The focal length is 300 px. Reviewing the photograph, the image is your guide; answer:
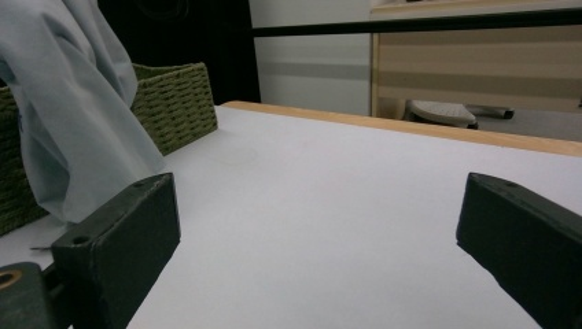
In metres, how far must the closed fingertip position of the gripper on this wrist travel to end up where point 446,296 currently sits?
0.167

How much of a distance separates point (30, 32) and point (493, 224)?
34.5 centimetres

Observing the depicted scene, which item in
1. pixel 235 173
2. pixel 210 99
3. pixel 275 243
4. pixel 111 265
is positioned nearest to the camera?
pixel 111 265

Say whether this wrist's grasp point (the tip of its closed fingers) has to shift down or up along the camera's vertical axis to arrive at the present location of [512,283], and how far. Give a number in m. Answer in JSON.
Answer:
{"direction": "down", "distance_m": 0.024}

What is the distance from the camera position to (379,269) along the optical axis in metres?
0.238

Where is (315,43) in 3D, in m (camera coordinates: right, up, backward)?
(0.133, 0.657, -1.615)

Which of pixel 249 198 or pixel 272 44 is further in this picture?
pixel 272 44

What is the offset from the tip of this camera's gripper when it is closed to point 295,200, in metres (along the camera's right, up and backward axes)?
(-0.003, -0.034, -0.219)

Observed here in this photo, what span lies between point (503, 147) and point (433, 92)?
1.148 m

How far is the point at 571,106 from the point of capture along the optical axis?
3.783 ft

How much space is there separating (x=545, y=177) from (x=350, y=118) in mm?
326

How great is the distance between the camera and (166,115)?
1.524ft

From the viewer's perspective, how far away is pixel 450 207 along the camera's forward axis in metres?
0.295

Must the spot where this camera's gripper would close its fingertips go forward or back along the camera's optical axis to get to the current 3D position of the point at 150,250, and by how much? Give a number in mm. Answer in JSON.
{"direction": "back", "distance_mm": 37}

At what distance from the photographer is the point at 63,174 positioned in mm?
319

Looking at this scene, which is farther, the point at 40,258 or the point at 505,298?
the point at 40,258

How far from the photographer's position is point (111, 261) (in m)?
0.061

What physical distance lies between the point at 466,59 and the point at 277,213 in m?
1.333

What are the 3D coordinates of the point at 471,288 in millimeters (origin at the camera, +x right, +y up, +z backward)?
(131, -90, -215)

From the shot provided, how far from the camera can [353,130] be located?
481 millimetres

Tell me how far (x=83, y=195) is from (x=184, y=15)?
4.950 ft

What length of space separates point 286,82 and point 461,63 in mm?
939

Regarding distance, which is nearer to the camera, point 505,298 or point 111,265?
point 111,265

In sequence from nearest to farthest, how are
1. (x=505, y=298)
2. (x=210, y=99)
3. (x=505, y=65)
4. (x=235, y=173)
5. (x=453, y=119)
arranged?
(x=505, y=298)
(x=235, y=173)
(x=210, y=99)
(x=505, y=65)
(x=453, y=119)

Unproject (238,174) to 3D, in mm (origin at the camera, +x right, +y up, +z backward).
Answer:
(-69, -14, -396)

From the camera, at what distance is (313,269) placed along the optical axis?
246 mm

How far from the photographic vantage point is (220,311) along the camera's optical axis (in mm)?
219
